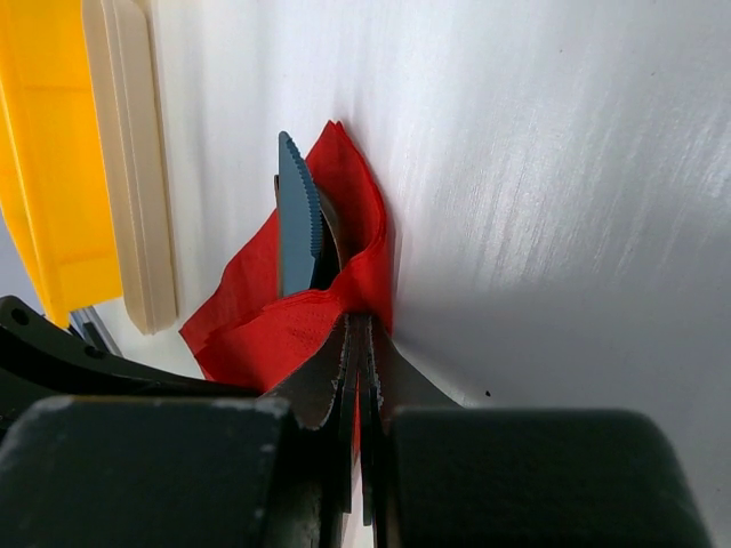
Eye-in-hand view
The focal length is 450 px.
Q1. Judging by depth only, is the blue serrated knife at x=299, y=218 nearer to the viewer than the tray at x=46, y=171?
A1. yes

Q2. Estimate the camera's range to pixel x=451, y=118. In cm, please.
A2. 11.4 cm

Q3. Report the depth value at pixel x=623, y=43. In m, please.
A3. 0.083 m

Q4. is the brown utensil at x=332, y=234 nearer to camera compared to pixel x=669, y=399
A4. no

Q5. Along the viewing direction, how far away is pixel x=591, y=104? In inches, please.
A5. 3.5 in

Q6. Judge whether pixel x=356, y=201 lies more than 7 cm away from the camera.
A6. yes

